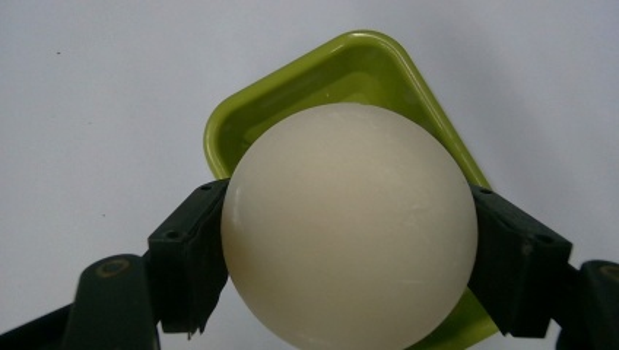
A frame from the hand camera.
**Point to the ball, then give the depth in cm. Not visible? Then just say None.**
column 349, row 225, 7 centimetres

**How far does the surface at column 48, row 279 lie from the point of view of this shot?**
17 centimetres

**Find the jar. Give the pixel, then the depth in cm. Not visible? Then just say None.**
None

